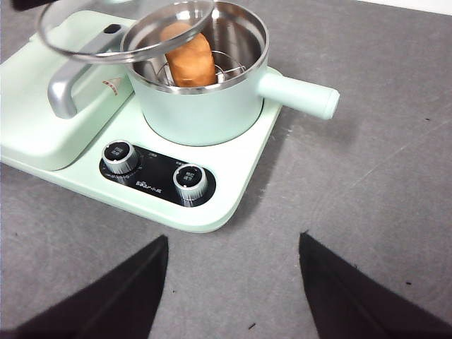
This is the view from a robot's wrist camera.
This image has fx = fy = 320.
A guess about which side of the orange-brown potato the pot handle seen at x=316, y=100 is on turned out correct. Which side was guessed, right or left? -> right
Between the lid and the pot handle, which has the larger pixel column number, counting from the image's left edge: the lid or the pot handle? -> the pot handle
